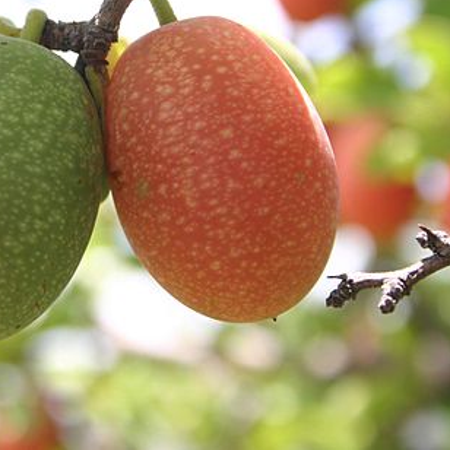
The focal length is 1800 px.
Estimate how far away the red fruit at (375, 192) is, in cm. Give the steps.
Opposite edges: (367, 117), (384, 241)
Physical size ~ 3.1 cm
Size in pixels = sqrt((384 - 367)**2 + (241 - 117)**2) = 125 px
Distance = focal length * physical size / size in pixels = 1800 * 3.1 / 125 = 44.6 cm
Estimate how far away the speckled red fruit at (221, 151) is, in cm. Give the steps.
Opposite edges: (221, 17), (221, 320)
Physical size ~ 3.2 cm
Size in pixels = 320 - 17 = 303 px
Distance = focal length * physical size / size in pixels = 1800 * 3.2 / 303 = 19.0 cm
